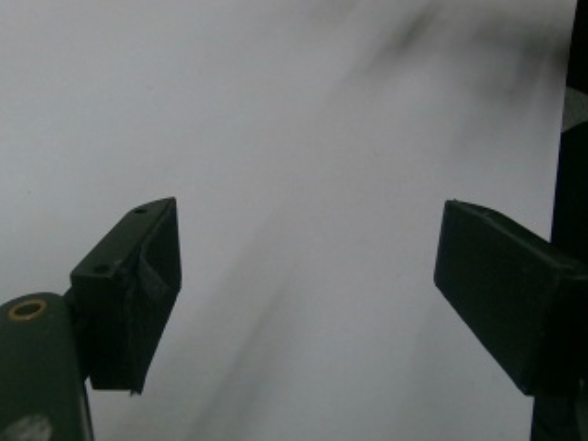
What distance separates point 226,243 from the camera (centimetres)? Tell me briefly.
The range from the camera to point 226,243 is 19.4 centimetres.
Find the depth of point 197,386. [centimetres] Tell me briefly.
The range from the camera to point 197,386 is 15.6 centimetres.
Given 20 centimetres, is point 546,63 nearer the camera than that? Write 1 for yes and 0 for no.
0
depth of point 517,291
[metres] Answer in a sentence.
Relative to the camera, point 517,291 sits at a depth of 0.082 metres.
